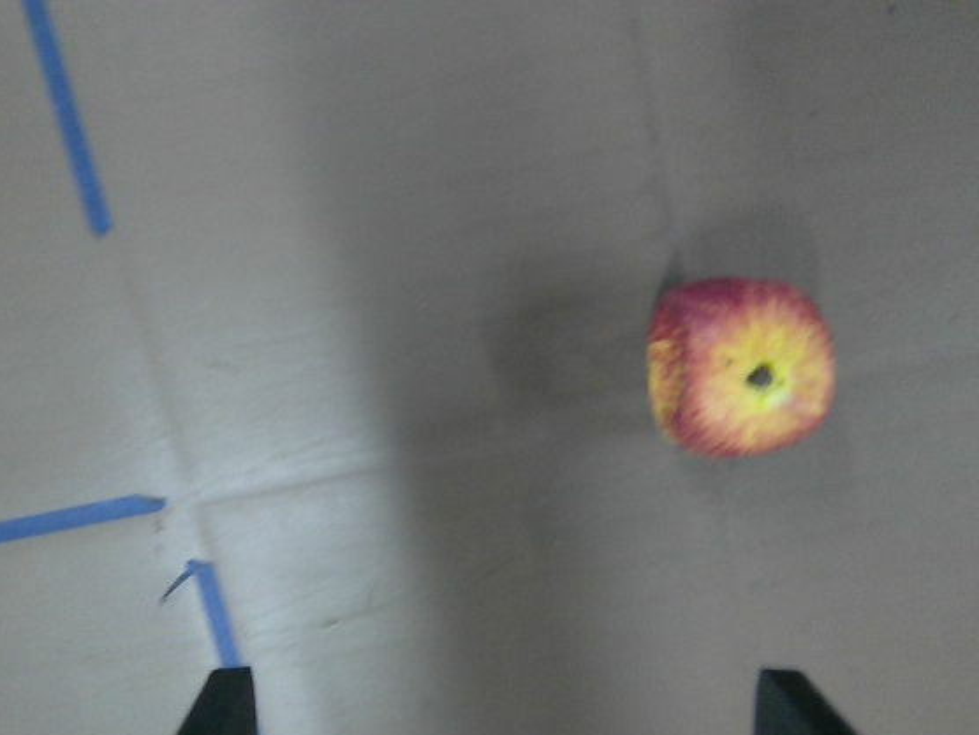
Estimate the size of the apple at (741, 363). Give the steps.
Actual size ~ 7.2 cm
Opposite edges: (741, 279), (741, 455)
Apparent size = 455 - 279 = 176 px
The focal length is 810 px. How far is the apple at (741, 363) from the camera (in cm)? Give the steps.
Depth = focal length * actual size / apparent size = 810 * 7.2 / 176 = 33.1 cm
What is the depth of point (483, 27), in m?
0.36
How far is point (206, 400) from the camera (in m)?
0.40
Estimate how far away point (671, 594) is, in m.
0.40
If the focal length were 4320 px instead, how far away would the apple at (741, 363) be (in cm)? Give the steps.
Depth = focal length * actual size / apparent size = 4320 * 7.2 / 176 = 176.7 cm
